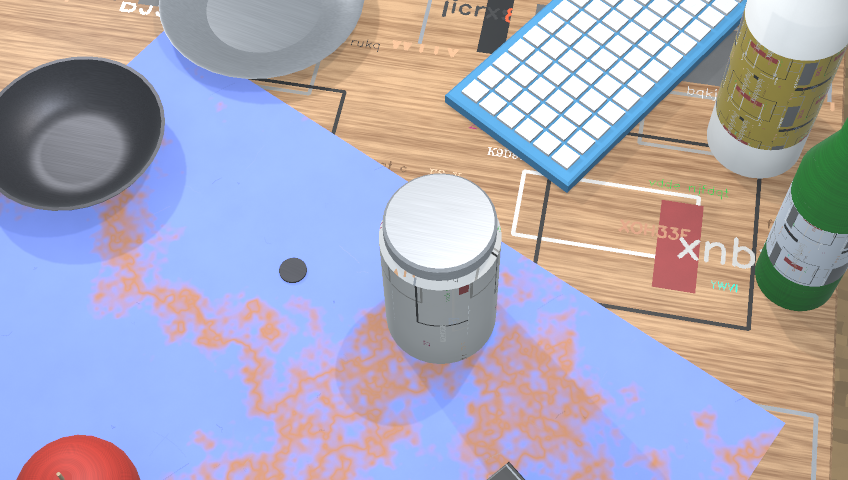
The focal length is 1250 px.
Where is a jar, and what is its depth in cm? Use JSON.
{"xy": [440, 267], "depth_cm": 79.3}
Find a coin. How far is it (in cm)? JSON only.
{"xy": [292, 270], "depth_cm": 95.3}
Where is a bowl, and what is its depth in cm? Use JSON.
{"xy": [77, 132], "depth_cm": 101.7}
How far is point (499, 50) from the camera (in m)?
1.039
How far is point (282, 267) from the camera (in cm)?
95.4
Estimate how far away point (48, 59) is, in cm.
106.1
